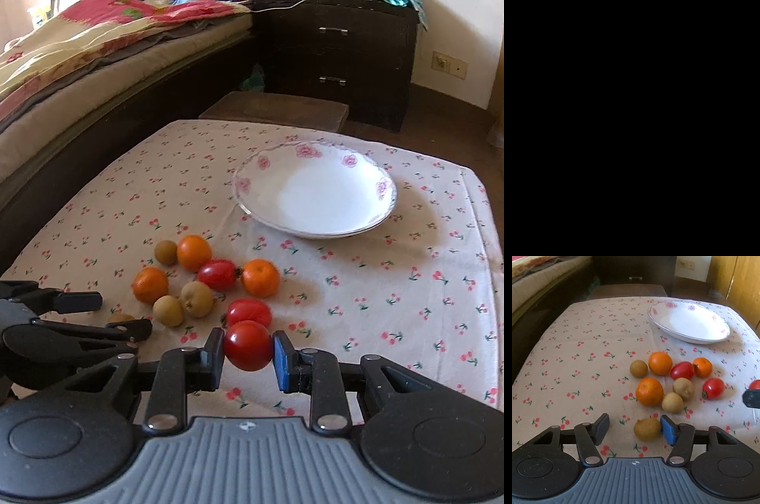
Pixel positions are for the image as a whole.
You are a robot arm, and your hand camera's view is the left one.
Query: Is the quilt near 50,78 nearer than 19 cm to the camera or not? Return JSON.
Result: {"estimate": false}
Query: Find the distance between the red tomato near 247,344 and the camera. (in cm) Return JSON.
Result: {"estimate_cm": 12.6}
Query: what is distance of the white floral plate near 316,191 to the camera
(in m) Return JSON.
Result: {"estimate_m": 0.341}
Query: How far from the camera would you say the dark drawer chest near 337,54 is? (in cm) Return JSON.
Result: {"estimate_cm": 79.8}
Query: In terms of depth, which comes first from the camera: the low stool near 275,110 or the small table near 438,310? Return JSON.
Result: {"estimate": "small table"}
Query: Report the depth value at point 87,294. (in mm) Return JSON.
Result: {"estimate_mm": 231}
